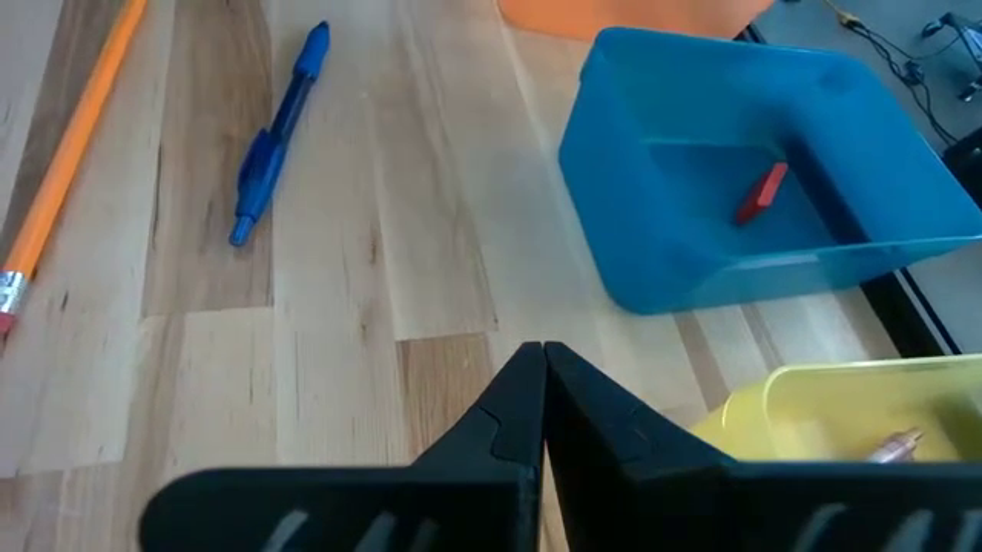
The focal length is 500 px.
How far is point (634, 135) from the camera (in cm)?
19.8
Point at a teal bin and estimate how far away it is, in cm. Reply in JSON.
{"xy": [737, 216], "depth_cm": 28.8}
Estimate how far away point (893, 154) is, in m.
0.275
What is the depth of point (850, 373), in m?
0.184
